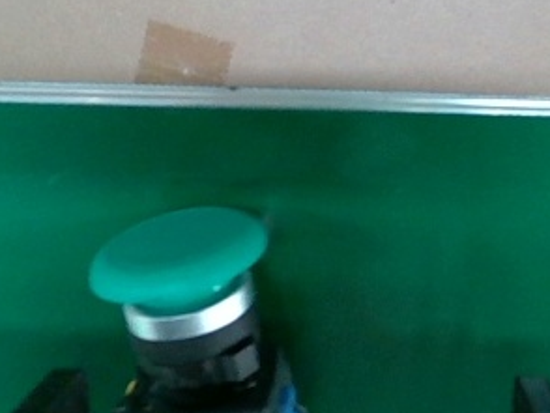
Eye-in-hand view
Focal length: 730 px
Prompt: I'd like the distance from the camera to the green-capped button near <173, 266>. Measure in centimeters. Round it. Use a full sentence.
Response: Seen from the camera, the green-capped button near <173, 266> lies at a depth of 16 cm.

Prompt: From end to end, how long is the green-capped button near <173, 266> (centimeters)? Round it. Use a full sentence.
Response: In real life, the green-capped button near <173, 266> is about 4 cm long.

